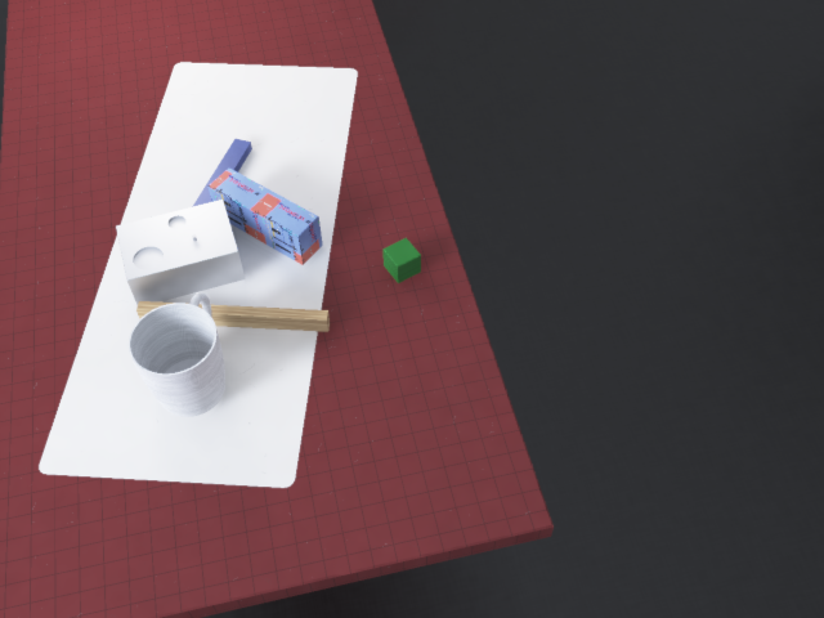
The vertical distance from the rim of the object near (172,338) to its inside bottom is 9.7cm.
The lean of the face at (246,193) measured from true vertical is 90 deg.
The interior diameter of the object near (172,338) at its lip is 9.0cm.
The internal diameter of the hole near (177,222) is 2.3cm.
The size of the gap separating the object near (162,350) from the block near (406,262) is 22.2cm.
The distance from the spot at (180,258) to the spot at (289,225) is 13.6cm.
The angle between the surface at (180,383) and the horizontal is 89 deg.
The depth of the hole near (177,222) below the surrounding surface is 0.5cm.
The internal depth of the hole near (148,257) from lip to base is 0.4cm.
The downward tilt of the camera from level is 54 deg.
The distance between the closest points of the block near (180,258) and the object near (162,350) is 6.0cm.
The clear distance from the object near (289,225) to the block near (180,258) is 0.5cm.
